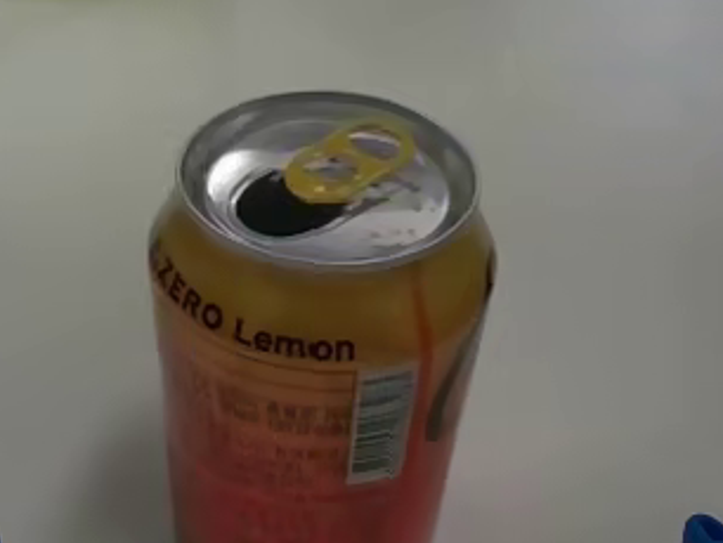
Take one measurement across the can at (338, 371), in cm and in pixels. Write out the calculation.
Real span ≈ 6.0 cm
Edges: (164, 371), (469, 371)
Apparent span = 469 - 164 = 305 px
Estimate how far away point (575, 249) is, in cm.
36.6
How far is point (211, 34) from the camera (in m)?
0.484
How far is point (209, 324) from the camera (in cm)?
16.1
